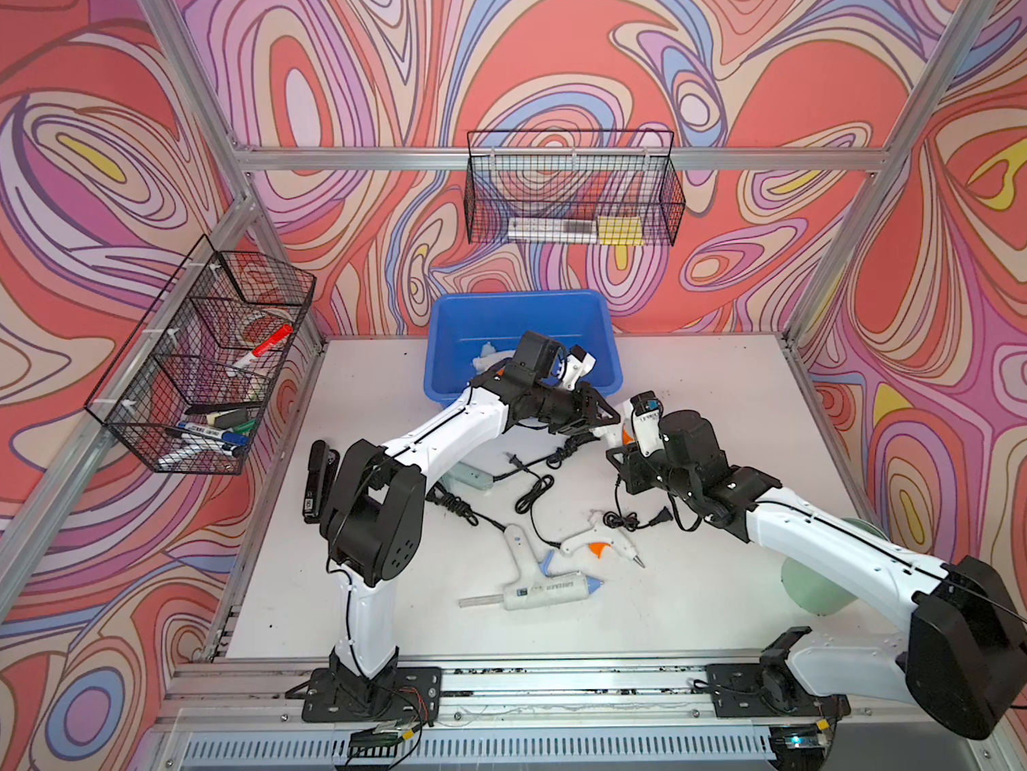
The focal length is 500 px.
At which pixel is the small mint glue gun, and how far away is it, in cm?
(488, 351), 116.3 cm
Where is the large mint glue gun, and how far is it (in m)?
(471, 475), 0.960 m
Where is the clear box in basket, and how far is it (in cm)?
(520, 229), 83.8 cm
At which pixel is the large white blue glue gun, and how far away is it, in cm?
(536, 587), 81.0 cm
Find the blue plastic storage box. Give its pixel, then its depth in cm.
(467, 322), 116.5 cm
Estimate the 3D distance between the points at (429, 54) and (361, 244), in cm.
40.1
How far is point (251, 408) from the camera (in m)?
0.76
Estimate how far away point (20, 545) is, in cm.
51.6
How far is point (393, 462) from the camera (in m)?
0.52
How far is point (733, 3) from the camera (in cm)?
76.7
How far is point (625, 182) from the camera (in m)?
0.98
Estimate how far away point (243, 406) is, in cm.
75.1
